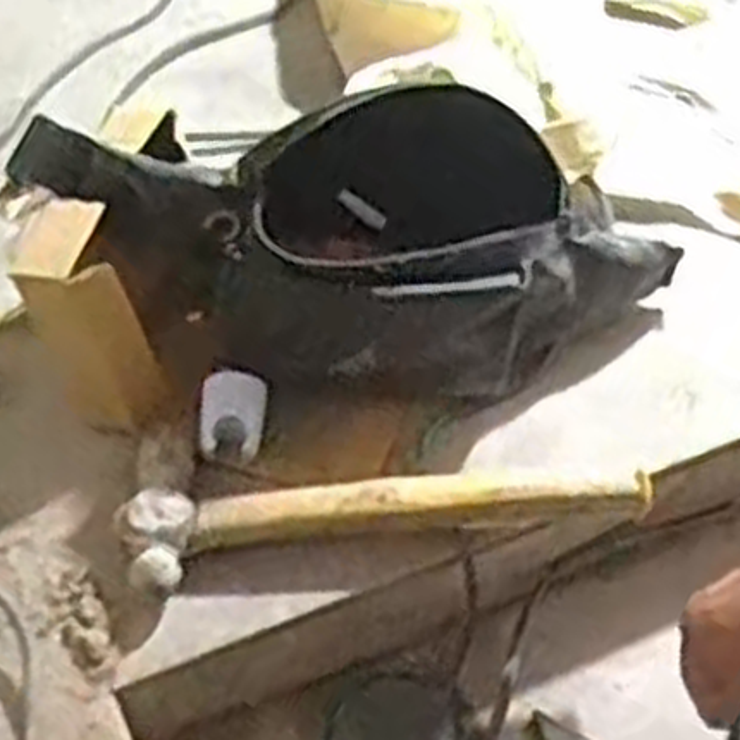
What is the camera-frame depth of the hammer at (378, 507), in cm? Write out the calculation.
Edge pixels: (121, 539), (652, 507)
Physical size across the view ≈ 31.5 cm
Size in pixels = sqrt((652 - 121)^2 + (539 - 507)^2) = 532 px
Focal length ≈ 1370 px
Depth = focal length * physical size / size in pixels = 1370 * 31.5 / 532 = 81.1 cm
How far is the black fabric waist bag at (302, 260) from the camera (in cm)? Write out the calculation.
Edge pixels: (93, 251), (681, 251)
Physical size across the view ≈ 36.8 cm
Size in pixels = 681 - 93 = 588 px
Depth = focal length * physical size / size in pixels = 1370 * 36.8 / 588 = 85.7 cm
